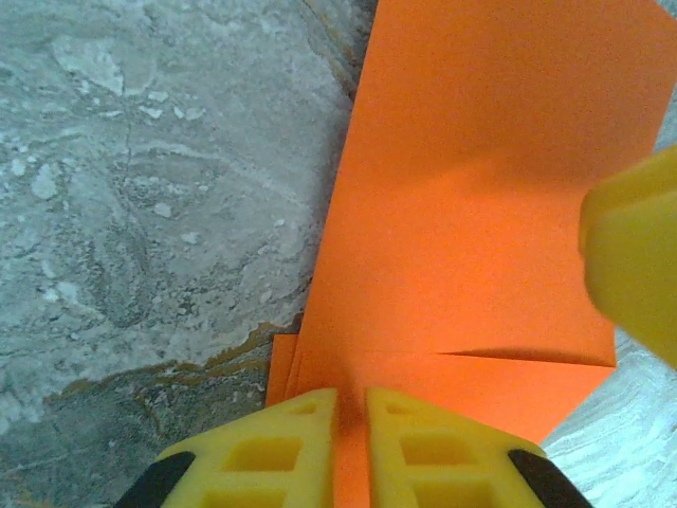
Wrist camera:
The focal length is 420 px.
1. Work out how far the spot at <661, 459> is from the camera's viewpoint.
16.0 cm
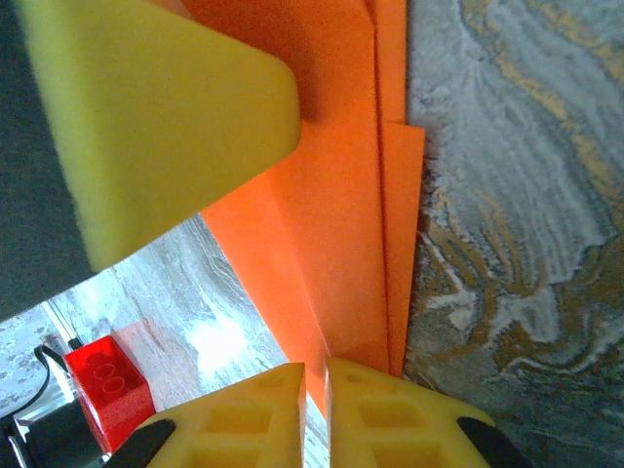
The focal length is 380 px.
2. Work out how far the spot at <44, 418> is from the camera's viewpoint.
34.7 cm
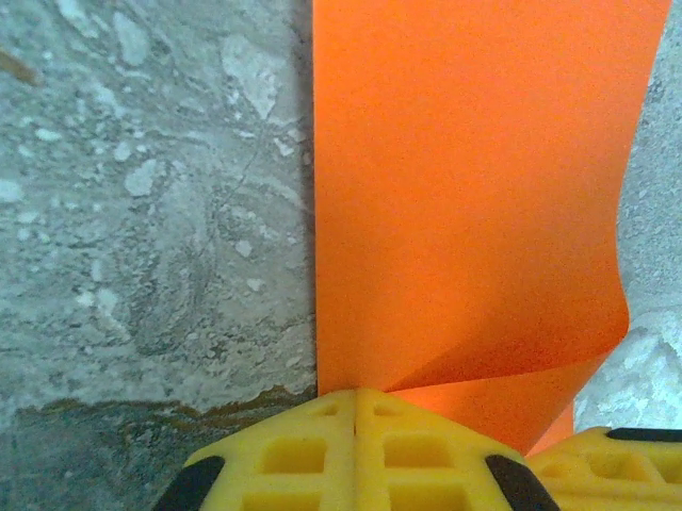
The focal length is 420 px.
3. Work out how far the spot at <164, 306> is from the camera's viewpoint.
6.5 cm
